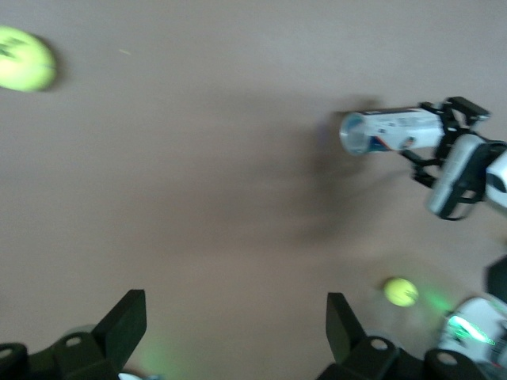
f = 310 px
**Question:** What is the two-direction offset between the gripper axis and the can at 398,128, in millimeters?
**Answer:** 227 right, 134 up

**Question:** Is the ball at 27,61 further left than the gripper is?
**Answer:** yes

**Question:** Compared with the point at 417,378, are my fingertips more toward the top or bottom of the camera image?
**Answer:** top

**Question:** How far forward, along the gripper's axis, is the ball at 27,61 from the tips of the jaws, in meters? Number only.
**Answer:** 0.198

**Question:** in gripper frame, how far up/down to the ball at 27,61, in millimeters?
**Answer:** 195 up

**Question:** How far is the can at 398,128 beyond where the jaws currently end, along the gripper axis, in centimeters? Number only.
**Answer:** 31.3

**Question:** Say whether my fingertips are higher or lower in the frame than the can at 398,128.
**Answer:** lower

